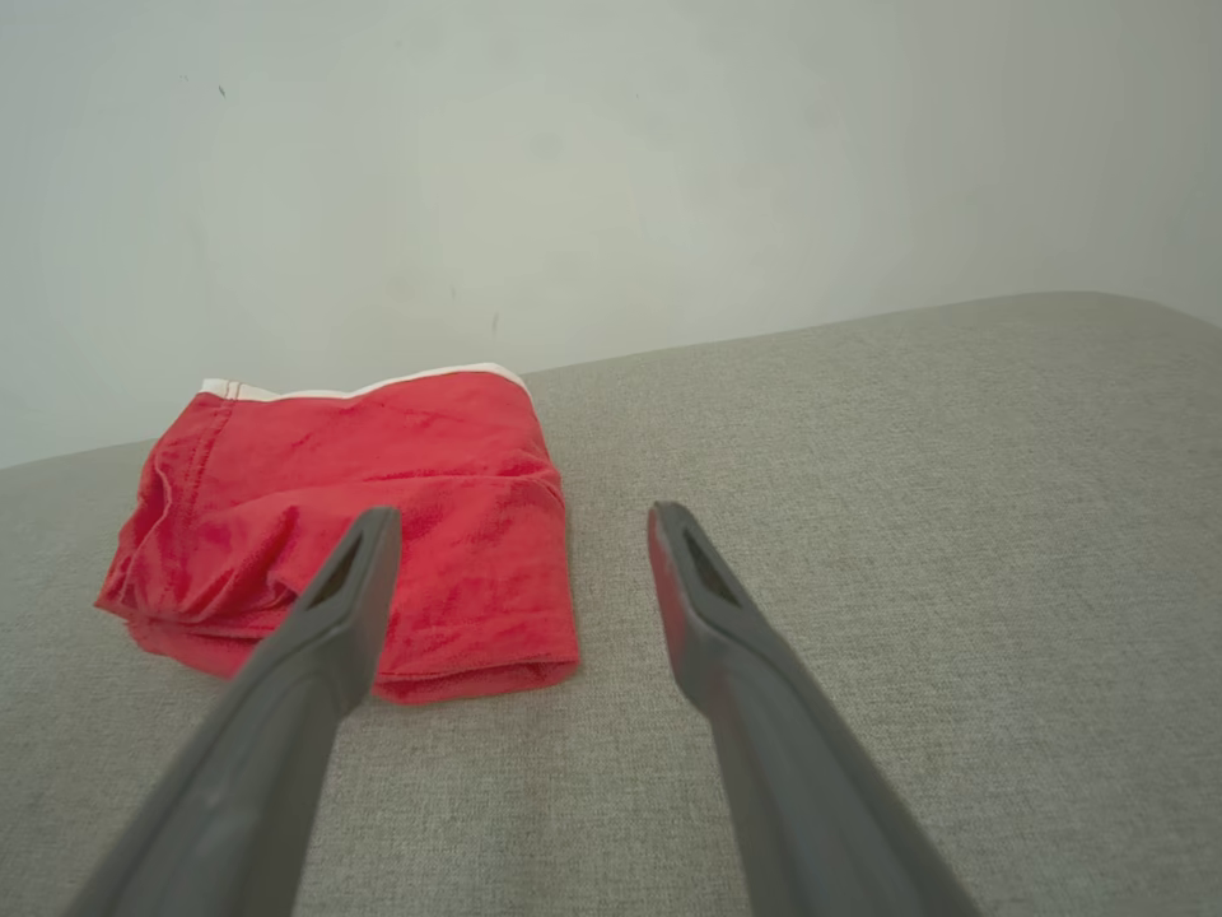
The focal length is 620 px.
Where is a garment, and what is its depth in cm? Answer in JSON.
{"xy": [270, 466], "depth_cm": 26.2}
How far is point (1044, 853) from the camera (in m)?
0.145
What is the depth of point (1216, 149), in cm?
48.8
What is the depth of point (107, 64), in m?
0.531
